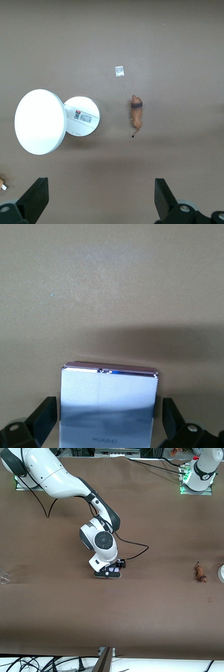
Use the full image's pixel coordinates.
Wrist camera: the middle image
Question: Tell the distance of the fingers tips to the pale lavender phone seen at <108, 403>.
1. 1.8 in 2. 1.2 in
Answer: 2

